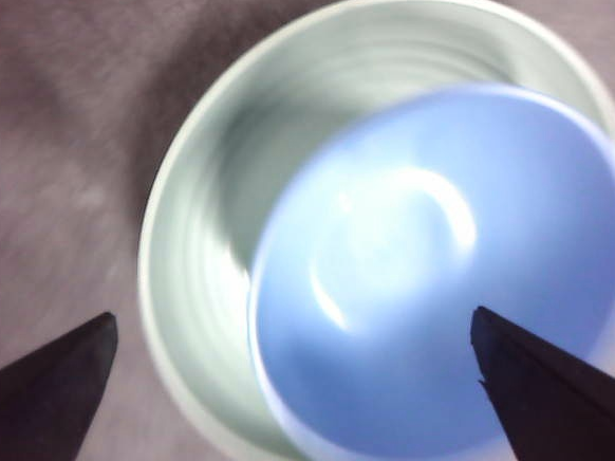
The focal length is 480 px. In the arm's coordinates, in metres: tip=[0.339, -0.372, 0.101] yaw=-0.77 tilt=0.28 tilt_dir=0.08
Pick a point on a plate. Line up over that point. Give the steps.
Plate: at (215, 228)
Spot straight below the gripper: (275, 274)
Gap right in the image ≈ -0.020 m
Gap up in the image ≈ 0.012 m
Image right, in the arm's axes = (cos(yaw), sin(yaw)) = (cos(-0.77), sin(-0.77)) = (0.718, -0.696)
Image up, in the arm's axes = (-sin(yaw), cos(yaw)) = (0.696, 0.718)
Move = gap right · image right + gap up · image up = -0.020 · (0.718, -0.696) + 0.012 · (0.696, 0.718) = (-0.006, 0.023) m
Goal = tip + move = (0.339, -0.372) + (-0.006, 0.023) = (0.333, -0.349) m
Length of the move = √((-0.006)² + 0.023²) = 0.024 m
Lined up to begin with (within 0.02 m)? 0.024 ≥ 0.02, so no
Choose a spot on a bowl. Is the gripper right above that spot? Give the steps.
Bowl: at (426, 292)
Spot straight below the gripper: (275, 274)
Gap right in the image ≈ 0.070 m
Gap up in the image ≈ -0.020 m
Image right, in the arm's axes = (cos(yaw), sin(yaw)) = (cos(-0.77), sin(-0.77)) = (0.718, -0.696)
Image up, in the arm's axes = (-sin(yaw), cos(yaw)) = (0.696, 0.718)
Move = gap right · image right + gap up · image up = 0.070 · (0.718, -0.696) + (-0.020) · (0.696, 0.718) = (0.036, -0.063) m
Goal = tip + move = (0.339, -0.372) + (0.036, -0.063) = (0.375, -0.435) m
Length of the move = √(0.036² + (-0.063)²) = 0.073 m
Lined up (within 0.02 m)? 0.073 ≥ 0.02, so no
